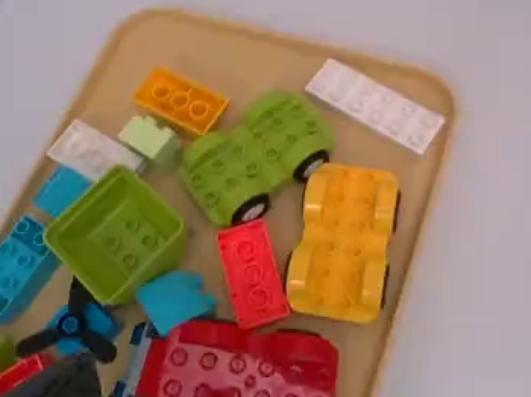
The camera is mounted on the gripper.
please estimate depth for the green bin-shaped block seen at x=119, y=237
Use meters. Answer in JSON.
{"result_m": 0.366}
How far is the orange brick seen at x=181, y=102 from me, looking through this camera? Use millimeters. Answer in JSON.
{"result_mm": 409}
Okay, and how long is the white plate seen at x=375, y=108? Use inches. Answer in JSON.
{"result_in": 3.8}
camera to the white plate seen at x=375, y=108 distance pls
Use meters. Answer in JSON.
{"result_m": 0.407}
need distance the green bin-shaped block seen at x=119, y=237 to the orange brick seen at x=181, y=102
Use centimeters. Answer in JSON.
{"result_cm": 10.2}
